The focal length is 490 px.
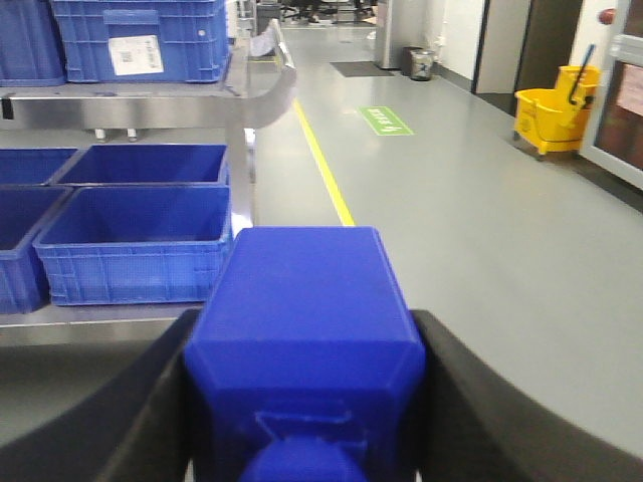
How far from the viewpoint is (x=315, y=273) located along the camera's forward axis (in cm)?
11.6

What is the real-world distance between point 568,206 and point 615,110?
575 mm

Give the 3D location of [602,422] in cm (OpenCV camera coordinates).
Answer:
(78.8, 54.8, 134.9)

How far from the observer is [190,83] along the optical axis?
101.9 cm

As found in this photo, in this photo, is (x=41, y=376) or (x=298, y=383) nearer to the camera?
(x=298, y=383)

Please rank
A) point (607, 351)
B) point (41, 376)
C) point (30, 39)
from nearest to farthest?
point (30, 39), point (41, 376), point (607, 351)

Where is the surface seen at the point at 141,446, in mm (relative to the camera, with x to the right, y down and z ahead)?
(-24, 32, 71)

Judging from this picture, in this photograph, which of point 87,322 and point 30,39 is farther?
point 87,322

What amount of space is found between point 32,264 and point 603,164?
275.5 cm

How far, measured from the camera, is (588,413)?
1.377 metres

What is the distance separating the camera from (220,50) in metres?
1.111

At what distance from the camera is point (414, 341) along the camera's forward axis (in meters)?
0.093

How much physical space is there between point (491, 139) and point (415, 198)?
1221mm

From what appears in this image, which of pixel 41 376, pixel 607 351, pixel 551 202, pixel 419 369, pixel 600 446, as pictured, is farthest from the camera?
pixel 551 202

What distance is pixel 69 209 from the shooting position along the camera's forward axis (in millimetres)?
1239

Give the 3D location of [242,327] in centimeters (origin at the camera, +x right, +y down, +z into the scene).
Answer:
(-1.3, 2.1, 9.6)

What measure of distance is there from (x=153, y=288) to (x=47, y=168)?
679 millimetres

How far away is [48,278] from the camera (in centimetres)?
109.8

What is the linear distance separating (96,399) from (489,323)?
1.778 m

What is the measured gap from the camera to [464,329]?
1.668 metres

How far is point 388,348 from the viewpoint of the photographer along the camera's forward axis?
92mm

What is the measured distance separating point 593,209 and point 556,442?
281.7 centimetres

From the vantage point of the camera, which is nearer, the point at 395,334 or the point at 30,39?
the point at 395,334
